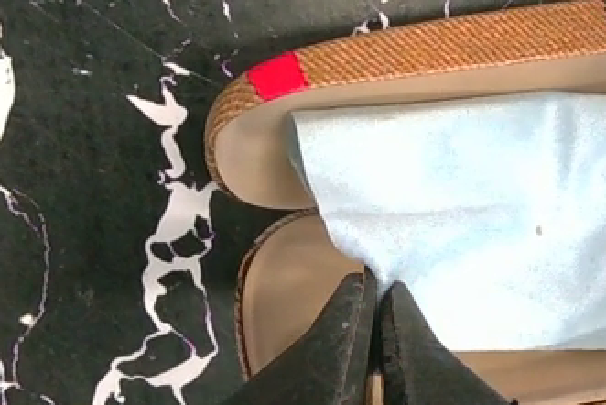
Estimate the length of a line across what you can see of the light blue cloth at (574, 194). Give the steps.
Physical size ≈ 5.8 cm
Edge pixels: (574, 93), (576, 346)
Apparent size = √((576 - 574)² + (346 - 93)²) = 253 px
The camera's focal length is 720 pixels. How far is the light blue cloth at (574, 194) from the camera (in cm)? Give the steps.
Distance = focal length × physical size / apparent size = 720 × 5.8 / 253 = 16.5 cm
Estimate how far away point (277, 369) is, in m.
0.092
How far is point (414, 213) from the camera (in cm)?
15.2
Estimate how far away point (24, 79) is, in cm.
16.4
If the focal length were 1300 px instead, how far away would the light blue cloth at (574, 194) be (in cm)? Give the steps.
Distance = focal length × physical size / apparent size = 1300 × 5.8 / 253 = 29.8 cm
